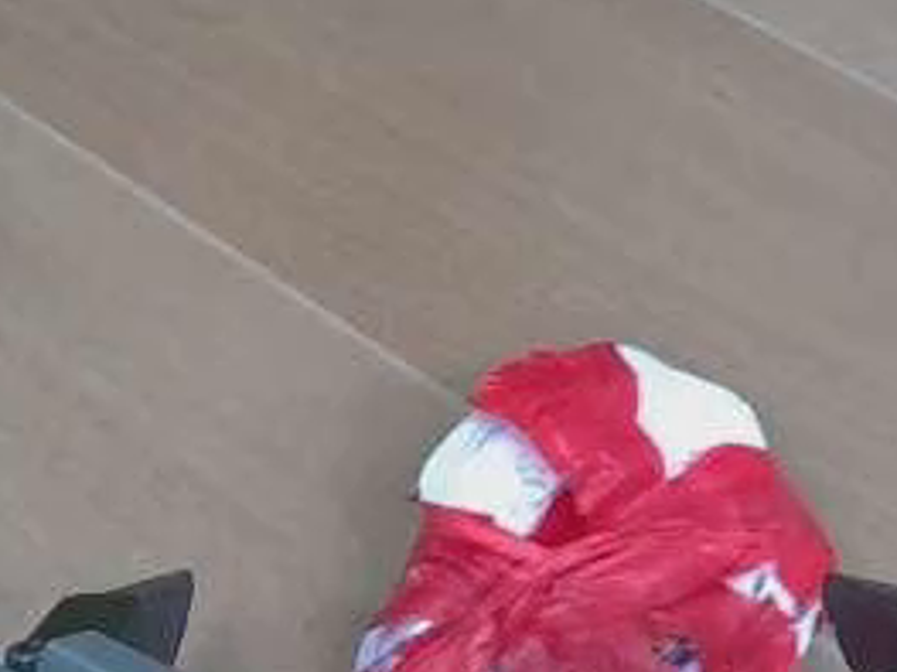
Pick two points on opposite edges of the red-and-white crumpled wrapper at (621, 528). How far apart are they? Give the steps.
Actual size ≈ 7.4 cm
Edges: (417, 528), (823, 528)
Size in pixels = 823 - 417 = 406 px
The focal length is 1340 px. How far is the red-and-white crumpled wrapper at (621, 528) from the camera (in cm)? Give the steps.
Distance = focal length · actual size / size in pixels = 1340 · 7.4 / 406 = 24.4 cm
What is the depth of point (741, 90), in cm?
33.6
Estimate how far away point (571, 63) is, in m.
0.338
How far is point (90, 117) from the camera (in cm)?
31.7
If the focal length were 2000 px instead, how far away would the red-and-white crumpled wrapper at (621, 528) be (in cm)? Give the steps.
Distance = focal length · actual size / size in pixels = 2000 · 7.4 / 406 = 36.5 cm
